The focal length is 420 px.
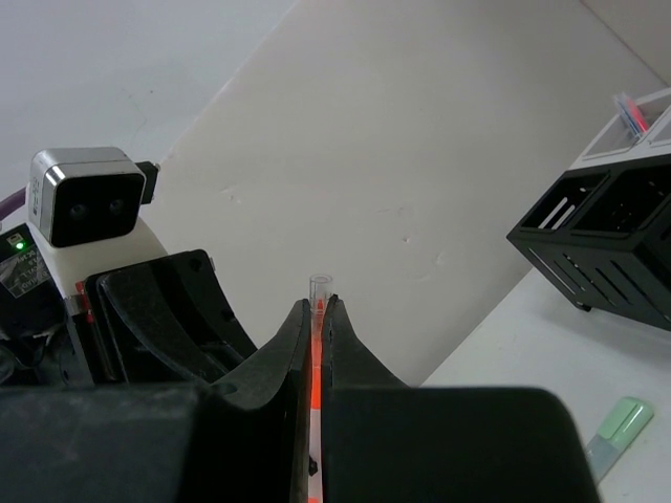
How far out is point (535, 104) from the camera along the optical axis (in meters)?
0.656

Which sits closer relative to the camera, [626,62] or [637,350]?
[637,350]

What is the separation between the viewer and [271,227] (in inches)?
26.36

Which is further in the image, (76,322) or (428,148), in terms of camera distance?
(428,148)

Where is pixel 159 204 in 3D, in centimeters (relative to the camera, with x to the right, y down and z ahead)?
(-28.5, -7.9, 66.2)

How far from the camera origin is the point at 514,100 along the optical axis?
0.655m

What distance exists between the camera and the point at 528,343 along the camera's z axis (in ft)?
1.713

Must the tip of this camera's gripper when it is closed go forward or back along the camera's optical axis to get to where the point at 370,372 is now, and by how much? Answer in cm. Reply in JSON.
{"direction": "back", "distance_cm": 6.9}

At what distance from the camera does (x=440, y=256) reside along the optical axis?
2.223 ft

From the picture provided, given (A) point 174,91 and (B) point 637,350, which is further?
(A) point 174,91

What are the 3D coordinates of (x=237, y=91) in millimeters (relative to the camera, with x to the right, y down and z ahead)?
(-157, -256, 649)

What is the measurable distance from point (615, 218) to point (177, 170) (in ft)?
1.948

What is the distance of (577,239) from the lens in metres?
0.364

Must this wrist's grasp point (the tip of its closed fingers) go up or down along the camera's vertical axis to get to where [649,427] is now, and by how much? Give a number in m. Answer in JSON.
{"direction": "down", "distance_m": 0.120}

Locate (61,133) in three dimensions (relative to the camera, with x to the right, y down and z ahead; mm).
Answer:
(-449, -196, 666)

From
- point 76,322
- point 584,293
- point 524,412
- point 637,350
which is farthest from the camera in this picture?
point 584,293

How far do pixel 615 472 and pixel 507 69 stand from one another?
56.9cm

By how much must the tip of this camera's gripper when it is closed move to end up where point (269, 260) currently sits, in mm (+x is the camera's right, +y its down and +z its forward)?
(-104, -9, 525)

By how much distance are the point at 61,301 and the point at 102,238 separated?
63mm

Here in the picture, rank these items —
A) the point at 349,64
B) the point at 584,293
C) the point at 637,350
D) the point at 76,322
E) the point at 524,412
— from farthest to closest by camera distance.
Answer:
the point at 349,64, the point at 584,293, the point at 637,350, the point at 76,322, the point at 524,412

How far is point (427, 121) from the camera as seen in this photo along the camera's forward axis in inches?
25.82

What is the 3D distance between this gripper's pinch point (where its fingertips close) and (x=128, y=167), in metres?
0.124

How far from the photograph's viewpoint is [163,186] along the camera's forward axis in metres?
0.660

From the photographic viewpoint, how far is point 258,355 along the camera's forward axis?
0.093m

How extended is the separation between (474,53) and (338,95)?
0.737 feet

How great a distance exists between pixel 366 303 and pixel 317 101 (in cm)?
33.3

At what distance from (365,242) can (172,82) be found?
1.323 feet
